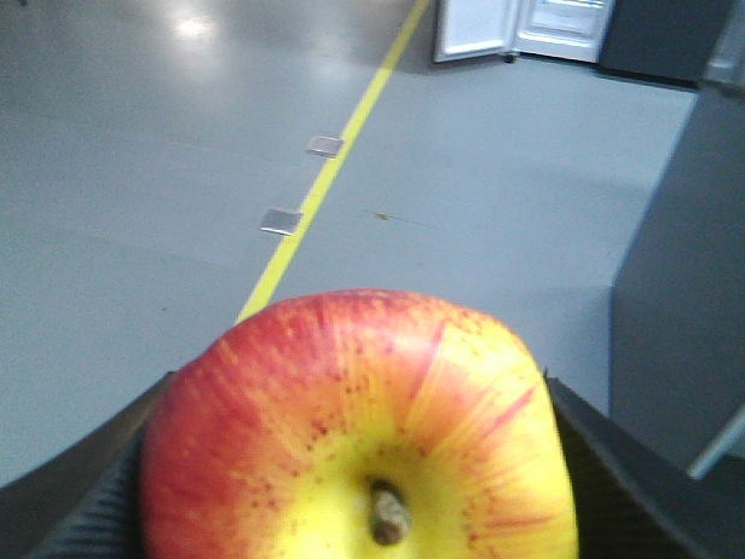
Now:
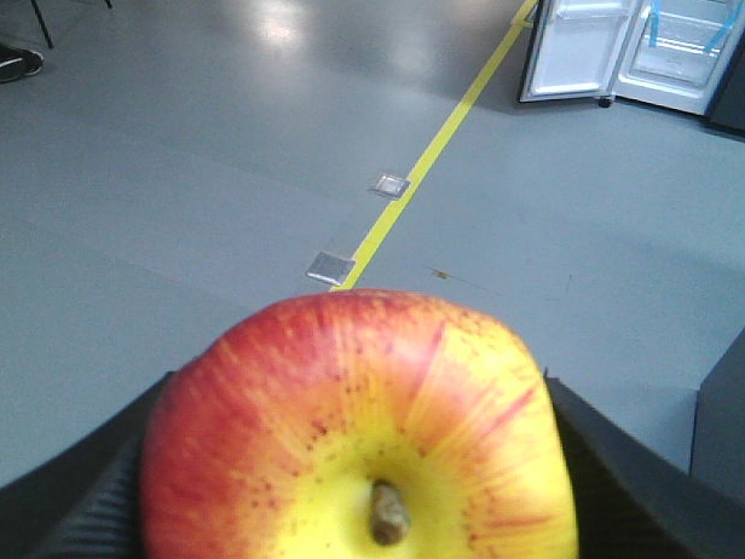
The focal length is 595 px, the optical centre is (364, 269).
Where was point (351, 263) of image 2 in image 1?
[299, 215]
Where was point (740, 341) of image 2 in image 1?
[637, 232]
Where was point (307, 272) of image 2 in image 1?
[260, 227]
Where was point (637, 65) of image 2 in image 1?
[533, 22]
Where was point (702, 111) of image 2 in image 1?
[593, 59]
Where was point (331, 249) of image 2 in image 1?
[279, 205]
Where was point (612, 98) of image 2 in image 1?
[515, 54]
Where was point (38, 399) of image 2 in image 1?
[17, 363]
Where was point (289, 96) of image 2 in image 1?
[217, 73]
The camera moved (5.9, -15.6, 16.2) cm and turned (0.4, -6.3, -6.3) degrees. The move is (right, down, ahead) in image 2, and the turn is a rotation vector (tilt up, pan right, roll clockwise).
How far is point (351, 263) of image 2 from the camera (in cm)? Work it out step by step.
Match in image 1: (299, 215)
Lens distortion: small
Without the rotation = (299, 215) rotated by (-0.4, 6.3, 6.3) degrees = (371, 216)
Parallax in y = 216 − 263 = -47 px
Pixels from centre = 216 − 269 = -53 px
Depth = (focal length × move down − pixels from centre × move ahead) / parallax = (595 × (-15.6) − (-53) × 16.2) / (-47) = (-9282 − (-858.6)) / (-47) = -8423.4 / (-47) = 179.2 cm
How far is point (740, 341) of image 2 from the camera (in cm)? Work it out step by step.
Match in image 1: (637, 232)
Lens distortion: small
Without the rotation = (637, 232) rotated by (-0.4, 6.3, 6.3) degrees = (723, 270)
Parallax in y = 270 − 341 = -71 px
Pixels from centre = 270 − 269 = 1 px
Depth = (focal length × move down − pixels from centre × move ahead) / parallax = (595 × (-15.6) − 1 × 16.2) / (-71) = (-9282 − 16.2) / (-71) = -9298.2 / (-71) = 131.0 cm
